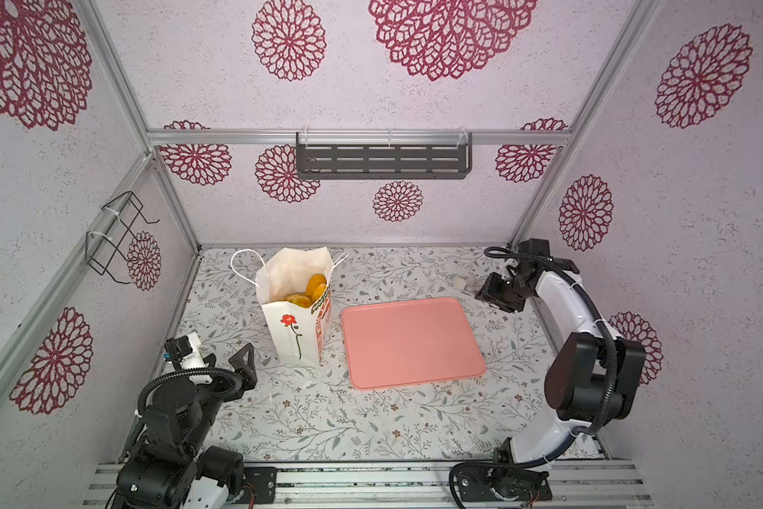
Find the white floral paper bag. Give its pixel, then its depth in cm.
(298, 333), 83.6 cm
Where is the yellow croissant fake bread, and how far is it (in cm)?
(316, 280), 95.3 cm
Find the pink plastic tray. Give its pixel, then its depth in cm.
(400, 336), 99.6 cm
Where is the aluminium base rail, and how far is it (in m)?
(423, 485), 0.772 m
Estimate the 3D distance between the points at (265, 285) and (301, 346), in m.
0.18
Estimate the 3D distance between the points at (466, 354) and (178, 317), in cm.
88.2
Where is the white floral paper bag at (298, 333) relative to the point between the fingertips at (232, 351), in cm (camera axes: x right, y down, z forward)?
11.1, -1.0, 16.1
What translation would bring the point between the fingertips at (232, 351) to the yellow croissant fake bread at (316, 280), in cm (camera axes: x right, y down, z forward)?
14.8, -14.1, 27.7
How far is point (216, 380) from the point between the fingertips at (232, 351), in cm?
10.6
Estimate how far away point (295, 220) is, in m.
1.19
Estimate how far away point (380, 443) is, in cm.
82.0
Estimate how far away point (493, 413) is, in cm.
86.4
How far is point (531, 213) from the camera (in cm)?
115.2
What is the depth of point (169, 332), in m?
1.07
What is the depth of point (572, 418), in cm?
51.8
